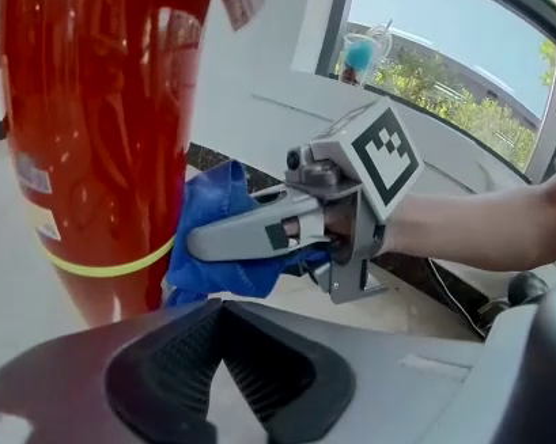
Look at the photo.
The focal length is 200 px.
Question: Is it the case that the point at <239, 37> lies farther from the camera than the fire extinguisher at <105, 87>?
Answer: Yes

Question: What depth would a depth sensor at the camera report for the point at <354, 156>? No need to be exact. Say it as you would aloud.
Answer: Thirteen centimetres

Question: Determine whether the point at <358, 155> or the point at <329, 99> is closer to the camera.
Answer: The point at <358, 155>

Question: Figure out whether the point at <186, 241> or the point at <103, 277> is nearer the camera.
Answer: The point at <103, 277>

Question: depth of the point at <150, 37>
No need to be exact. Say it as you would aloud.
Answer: Five centimetres

